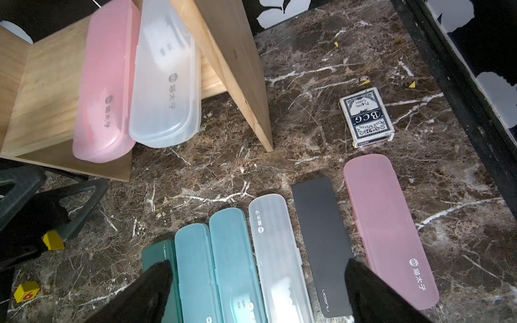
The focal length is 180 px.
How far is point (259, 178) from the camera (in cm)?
38.2
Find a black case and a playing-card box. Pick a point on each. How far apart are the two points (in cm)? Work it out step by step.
Black case: at (324, 231), depth ≈ 30.6 cm
Playing-card box: at (369, 121), depth ≈ 32.9 cm
Gap in the image plane ≈ 20.0 cm
Depth gap = 32.9 - 30.6 = 2.3 cm
Straight-line distance = √(gap in the image plane² + depth gap²) = √(20.0² + 2.3²) = 20.1 cm
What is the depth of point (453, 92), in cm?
32.8
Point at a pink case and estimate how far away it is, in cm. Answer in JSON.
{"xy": [394, 249], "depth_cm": 27.8}
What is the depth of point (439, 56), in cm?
35.7
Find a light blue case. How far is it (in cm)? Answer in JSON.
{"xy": [236, 270], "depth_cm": 33.8}
